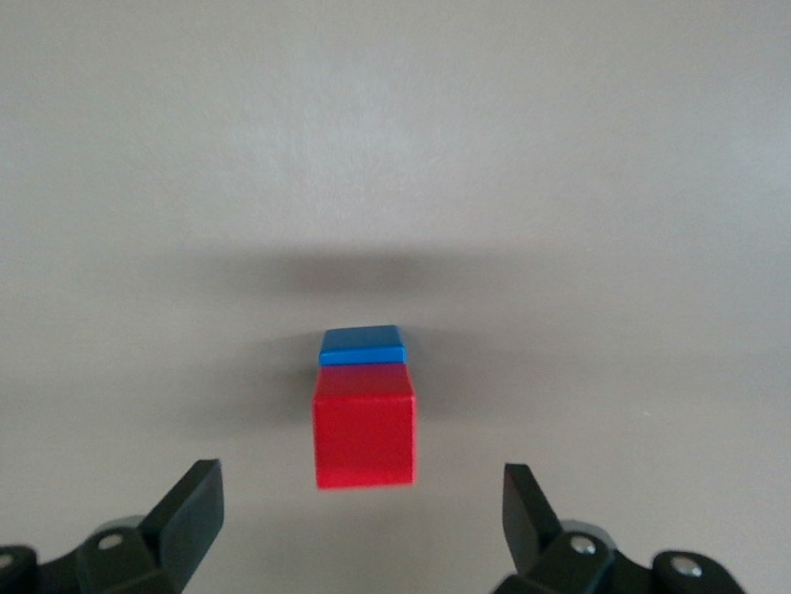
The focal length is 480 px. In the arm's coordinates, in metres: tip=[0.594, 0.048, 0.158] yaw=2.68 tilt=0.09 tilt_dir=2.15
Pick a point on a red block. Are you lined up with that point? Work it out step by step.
Red block: pixel (363, 425)
Spot straight below the gripper: (364, 402)
Offset right in the image: about 0.000 m
Offset up in the image: about -0.011 m
Image right, in the arm's axes = (cos(yaw), sin(yaw)) = (cos(2.68), sin(2.68)) = (-0.895, 0.445)
Image up, in the arm's axes = (-sin(yaw), cos(yaw)) = (-0.445, -0.895)
Move = offset right * image right + offset up * image up = 0.000 * (-0.895, 0.445) + (-0.011) * (-0.445, -0.895) = (0.005, 0.010) m
New position = tip + move = (0.594, 0.048) + (0.005, 0.010) = (0.599, 0.058) m
Length of the move = sqrt(0.005^2 + 0.010^2) = 0.011 m
Lined up (within 0.02 m)? 0.011 < 0.02, so yes
